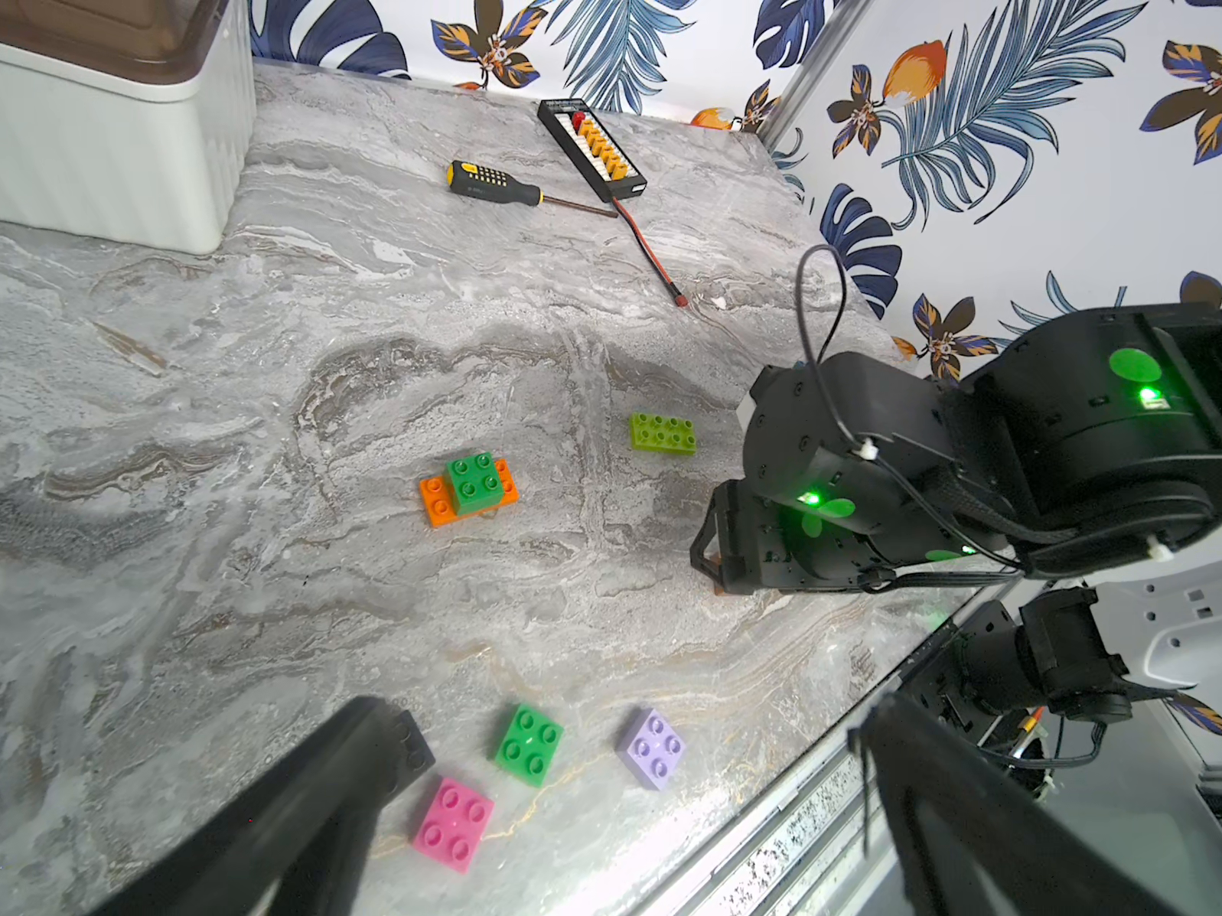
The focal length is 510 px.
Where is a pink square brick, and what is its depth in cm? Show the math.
Position in the image: (457, 817)
Edges: (427, 812), (481, 837)
Size in pixels = sqrt((481 - 427)^2 + (837 - 812)^2) = 60 px
Real size ≈ 3.2 cm
Distance from the camera = focal length * real size / size in pixels = 510 * 3.2 / 60 = 27.2 cm
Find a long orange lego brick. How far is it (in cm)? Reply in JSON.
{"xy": [438, 499], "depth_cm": 36.0}
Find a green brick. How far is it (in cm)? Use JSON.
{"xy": [529, 744], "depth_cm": 30.7}
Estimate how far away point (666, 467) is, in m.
0.47
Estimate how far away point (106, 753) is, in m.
0.25
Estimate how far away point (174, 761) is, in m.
0.26
